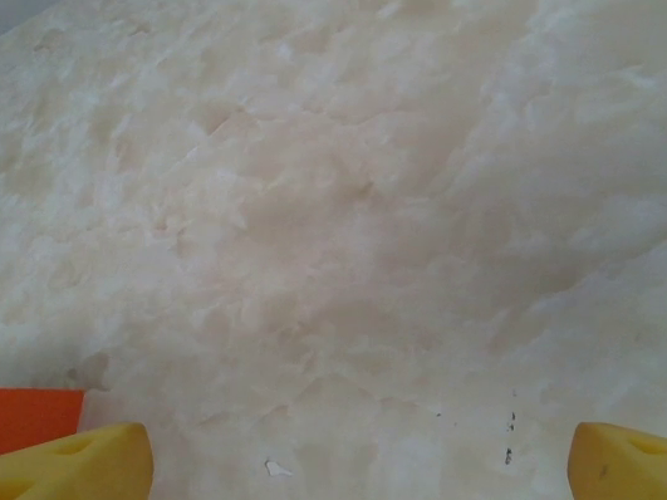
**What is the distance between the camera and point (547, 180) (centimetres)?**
23.2

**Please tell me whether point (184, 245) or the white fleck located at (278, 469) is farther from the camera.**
point (184, 245)

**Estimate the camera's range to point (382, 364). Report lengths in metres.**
0.238

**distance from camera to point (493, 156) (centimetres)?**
25.0

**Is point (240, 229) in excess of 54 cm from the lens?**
No.

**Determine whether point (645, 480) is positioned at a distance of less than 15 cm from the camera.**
Yes.

